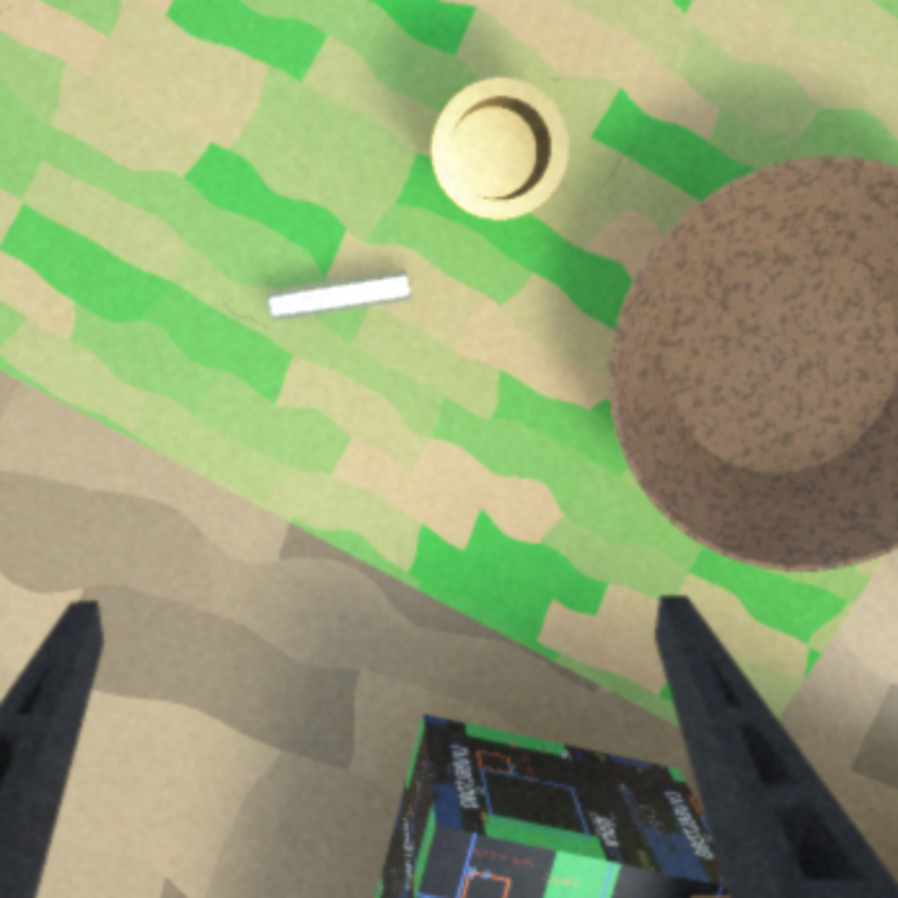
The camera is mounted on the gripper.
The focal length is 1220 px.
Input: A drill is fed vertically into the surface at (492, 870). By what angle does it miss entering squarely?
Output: 0 deg
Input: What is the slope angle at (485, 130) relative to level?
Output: 0 deg
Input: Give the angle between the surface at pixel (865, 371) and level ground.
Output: 0 deg
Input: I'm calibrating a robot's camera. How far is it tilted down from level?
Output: 78 deg
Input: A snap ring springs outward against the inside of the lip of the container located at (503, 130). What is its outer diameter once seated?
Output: 2.8 cm
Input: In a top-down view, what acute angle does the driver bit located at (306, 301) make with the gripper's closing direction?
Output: 8 deg
